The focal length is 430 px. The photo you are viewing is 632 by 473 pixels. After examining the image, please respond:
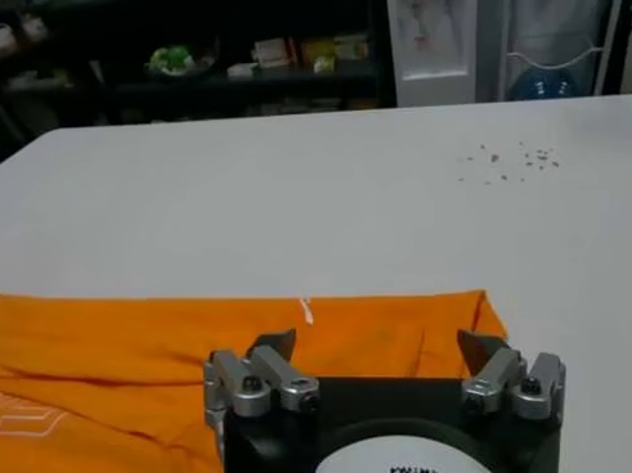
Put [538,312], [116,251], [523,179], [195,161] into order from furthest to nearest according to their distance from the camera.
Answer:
[195,161] > [116,251] > [523,179] > [538,312]

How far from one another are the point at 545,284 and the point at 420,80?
135.9 centimetres

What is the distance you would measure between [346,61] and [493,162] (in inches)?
56.85

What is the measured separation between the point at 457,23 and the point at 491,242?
126.2 centimetres

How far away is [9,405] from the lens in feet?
1.252

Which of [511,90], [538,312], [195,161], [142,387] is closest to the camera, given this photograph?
[538,312]

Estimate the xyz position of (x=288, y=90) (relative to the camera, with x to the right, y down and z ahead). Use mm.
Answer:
(-125, -704, 2080)

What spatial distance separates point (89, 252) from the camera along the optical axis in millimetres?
545

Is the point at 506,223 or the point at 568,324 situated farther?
the point at 506,223

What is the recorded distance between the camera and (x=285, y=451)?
13.7cm

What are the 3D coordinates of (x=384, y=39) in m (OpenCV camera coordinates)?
(0.281, -0.808, 1.726)

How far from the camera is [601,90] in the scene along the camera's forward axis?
139.1 cm

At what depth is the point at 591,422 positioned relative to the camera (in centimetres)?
25.8

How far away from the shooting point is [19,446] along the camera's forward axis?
351 mm

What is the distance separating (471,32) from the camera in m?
1.394

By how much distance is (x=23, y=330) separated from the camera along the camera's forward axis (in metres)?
0.460

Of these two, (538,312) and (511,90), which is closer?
(538,312)

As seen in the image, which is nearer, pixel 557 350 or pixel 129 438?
pixel 557 350

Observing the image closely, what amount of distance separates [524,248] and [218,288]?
0.990 feet

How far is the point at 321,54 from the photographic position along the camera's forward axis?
1840mm

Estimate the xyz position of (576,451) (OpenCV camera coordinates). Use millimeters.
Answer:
(162, 135, 249)

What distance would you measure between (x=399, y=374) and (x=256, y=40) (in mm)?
2022

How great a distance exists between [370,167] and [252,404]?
428 millimetres
